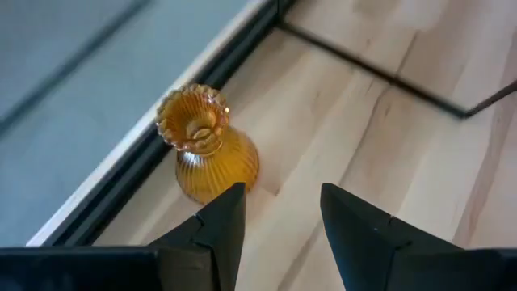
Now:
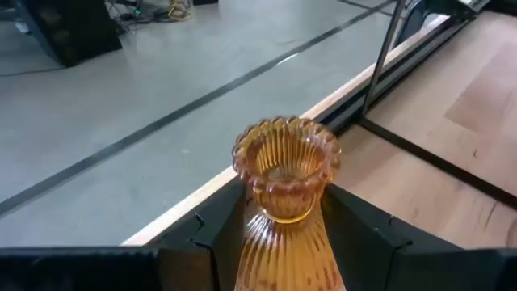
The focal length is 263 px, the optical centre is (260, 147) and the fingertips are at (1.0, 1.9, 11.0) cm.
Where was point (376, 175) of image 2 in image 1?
[290, 71]
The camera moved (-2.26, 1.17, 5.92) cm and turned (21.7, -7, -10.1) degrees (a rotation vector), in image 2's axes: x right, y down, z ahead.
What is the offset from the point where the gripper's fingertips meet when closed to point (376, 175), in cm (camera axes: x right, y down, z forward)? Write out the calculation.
Same point in image 1: (290, 71)
Lens distortion: small
With the camera's turn undone = (290, 71) rotated by (-21.7, 7, 10.1) degrees = (326, 181)
Disparity in x = 326 − 376 = -50 px
Pixels from centre = 326 − 260 = 66 px
Depth = (focal length × move right − pixels from centre × move ahead) / disparity = (263 × (-2.26) − 66 × 5.92) / (-50) = (-594.38 − 390.72) / (-50) = -985.1 / (-50) = 19.7 cm
Right of the camera = (x − centre x) × depth / focal length = (376 − 260) × 19.7 / 263 = 8.7 cm
Down from the camera = (y − centre y) × depth / focal length = (175 − 147) × 19.7 / 263 = 2.1 cm
Offset = (right, down, depth) − fingertips = (8.7, 2.1, 19.7) − (1.0, 1.9, 11.0) = (7.7, 0.2, 8.7) cm
Between the fingers? no
